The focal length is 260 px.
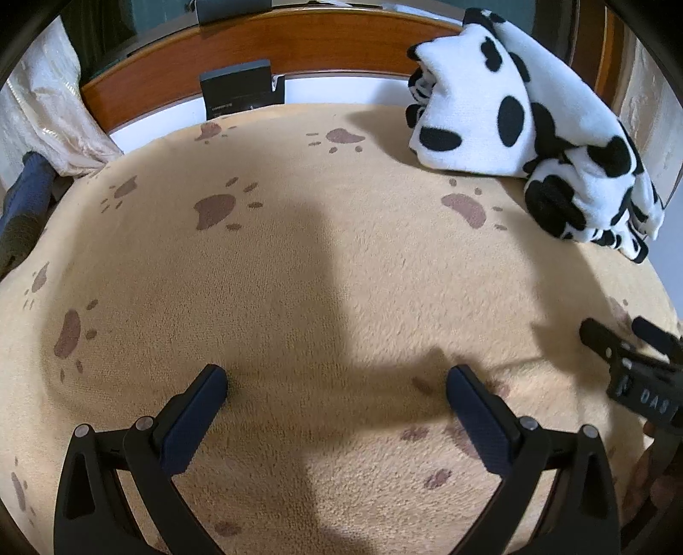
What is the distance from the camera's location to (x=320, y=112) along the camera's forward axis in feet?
0.947

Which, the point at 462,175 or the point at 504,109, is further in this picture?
the point at 462,175

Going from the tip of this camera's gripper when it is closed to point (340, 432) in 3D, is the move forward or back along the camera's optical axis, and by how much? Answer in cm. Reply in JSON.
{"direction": "back", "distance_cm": 3.5}

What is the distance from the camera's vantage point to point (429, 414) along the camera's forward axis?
0.325 feet

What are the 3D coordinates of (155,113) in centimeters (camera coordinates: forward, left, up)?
(26.0, 28.3, 27.5)

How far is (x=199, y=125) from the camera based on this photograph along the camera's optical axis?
0.276 metres

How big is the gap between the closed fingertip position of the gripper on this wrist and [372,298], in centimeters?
3.6

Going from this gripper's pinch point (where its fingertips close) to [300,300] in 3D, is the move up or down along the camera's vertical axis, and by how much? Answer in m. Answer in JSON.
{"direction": "up", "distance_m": 0.030}

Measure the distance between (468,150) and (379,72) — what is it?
9.76 inches

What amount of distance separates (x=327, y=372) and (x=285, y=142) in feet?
0.759

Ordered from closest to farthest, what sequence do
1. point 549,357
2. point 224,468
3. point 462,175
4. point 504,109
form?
point 224,468
point 549,357
point 504,109
point 462,175

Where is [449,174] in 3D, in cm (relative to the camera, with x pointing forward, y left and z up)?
(20.6, -10.2, 10.6)

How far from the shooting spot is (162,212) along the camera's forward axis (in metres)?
0.178

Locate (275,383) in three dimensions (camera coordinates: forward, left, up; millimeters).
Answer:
(108, 27, -41)

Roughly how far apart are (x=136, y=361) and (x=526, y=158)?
12.82 inches

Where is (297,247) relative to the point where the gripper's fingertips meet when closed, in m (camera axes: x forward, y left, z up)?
(0.022, 0.024, 0.060)

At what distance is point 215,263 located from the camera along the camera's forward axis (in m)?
0.146

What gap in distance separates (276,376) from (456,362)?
0.084 m

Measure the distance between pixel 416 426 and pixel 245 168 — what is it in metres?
0.232

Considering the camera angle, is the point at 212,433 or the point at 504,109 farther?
the point at 504,109

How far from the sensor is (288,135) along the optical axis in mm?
245

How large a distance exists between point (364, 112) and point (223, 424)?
0.367 metres

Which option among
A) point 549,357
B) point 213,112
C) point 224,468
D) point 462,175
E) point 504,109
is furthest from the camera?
point 213,112

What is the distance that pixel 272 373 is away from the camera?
0.362 ft

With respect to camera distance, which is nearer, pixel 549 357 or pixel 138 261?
pixel 549 357

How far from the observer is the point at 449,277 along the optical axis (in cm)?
14.0

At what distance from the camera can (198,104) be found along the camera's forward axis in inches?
10.84
